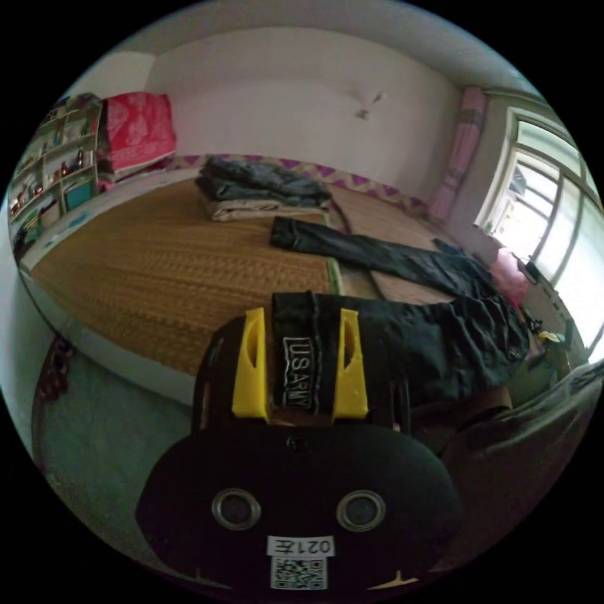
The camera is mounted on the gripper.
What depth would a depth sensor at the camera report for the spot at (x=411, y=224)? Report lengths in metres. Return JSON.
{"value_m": 1.339}
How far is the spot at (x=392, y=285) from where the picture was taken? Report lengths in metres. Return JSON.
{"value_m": 0.449}
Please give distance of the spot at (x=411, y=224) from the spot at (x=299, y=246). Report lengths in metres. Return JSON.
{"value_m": 1.474}
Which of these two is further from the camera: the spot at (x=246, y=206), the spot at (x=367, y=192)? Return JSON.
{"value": "spot at (x=367, y=192)"}
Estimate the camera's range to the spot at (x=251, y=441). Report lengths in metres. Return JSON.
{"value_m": 0.046}
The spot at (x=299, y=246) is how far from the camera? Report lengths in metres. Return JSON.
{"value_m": 0.420}
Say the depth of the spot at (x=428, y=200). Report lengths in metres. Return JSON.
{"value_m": 2.121}
